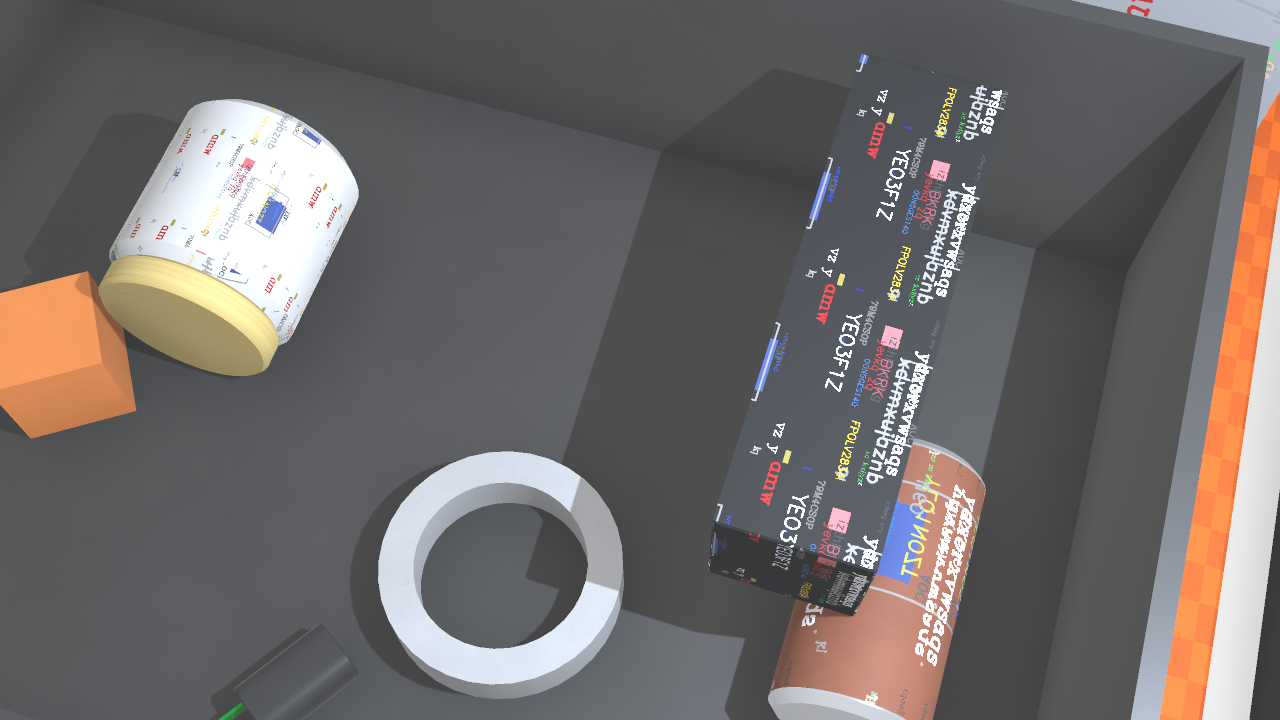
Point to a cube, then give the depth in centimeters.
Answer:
(61, 357), 66.8 centimeters

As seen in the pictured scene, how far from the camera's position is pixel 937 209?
22.87 inches

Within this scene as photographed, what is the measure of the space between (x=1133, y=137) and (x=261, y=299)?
391 mm

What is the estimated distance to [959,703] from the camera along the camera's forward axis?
64.3cm

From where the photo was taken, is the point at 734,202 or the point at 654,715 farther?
the point at 734,202

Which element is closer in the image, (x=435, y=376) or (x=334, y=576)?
(x=334, y=576)

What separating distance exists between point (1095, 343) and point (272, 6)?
450mm

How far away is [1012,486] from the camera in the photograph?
0.689m

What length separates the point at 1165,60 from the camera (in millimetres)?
608

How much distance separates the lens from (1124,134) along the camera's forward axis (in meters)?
0.654

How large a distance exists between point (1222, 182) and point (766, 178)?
0.256 metres

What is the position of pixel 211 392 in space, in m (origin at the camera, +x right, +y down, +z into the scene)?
(-0.205, 0.016, 0.715)

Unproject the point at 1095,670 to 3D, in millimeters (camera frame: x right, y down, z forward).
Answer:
(167, 114, 547)

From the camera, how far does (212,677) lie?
25.63 inches

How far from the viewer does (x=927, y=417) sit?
70.6cm

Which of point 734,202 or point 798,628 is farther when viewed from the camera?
point 734,202

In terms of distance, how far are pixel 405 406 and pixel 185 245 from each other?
0.420 feet

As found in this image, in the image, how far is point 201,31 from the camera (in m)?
0.816

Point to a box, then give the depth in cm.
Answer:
(856, 338), 56.1 cm
